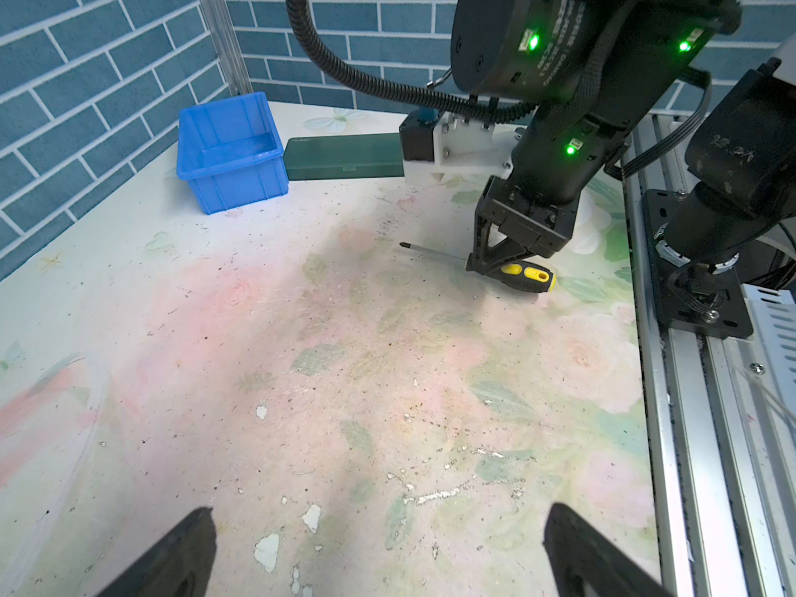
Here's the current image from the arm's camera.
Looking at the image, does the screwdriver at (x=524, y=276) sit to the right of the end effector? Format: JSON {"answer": true}
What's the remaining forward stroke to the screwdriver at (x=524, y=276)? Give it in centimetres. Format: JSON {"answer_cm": 24.1}
